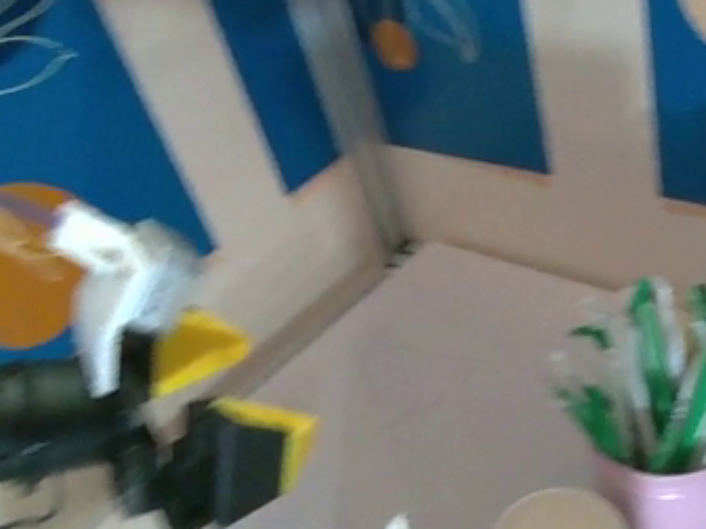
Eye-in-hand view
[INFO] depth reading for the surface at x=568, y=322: 34.4 in
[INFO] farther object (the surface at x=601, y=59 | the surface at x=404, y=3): the surface at x=404, y=3
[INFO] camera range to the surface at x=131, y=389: 16.1 in
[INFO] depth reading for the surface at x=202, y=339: 18.9 in
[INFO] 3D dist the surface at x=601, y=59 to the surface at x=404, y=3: 9.4 in
